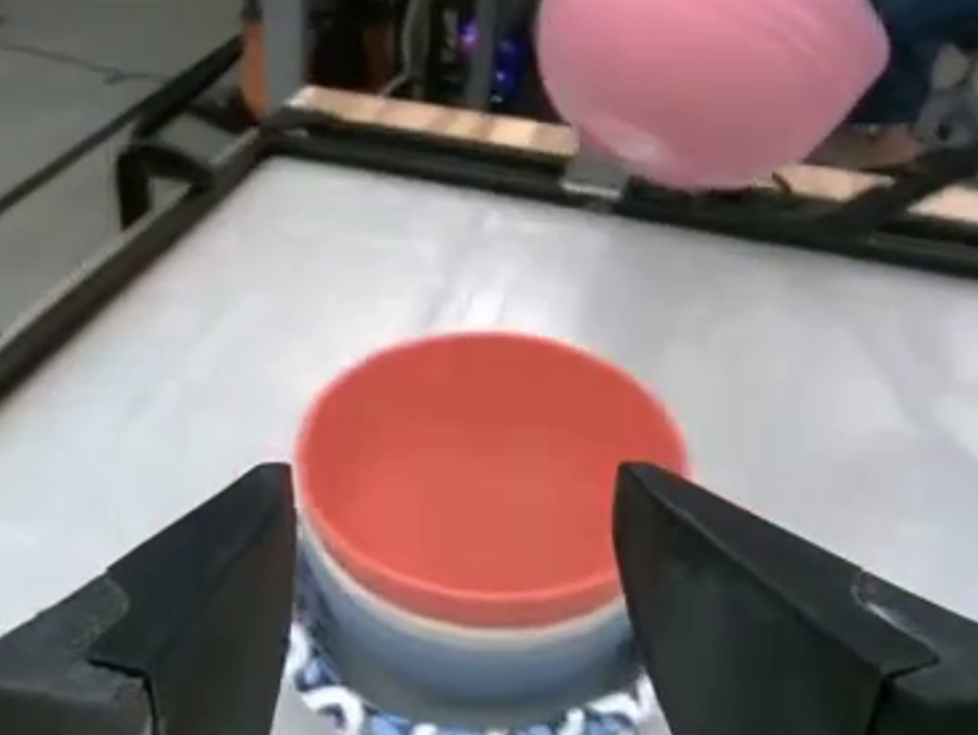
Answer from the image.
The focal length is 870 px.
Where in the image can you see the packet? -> I don't see any packet in this image.
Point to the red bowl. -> column 487, row 469
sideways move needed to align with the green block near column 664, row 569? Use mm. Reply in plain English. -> No green block in view, so I can't say.
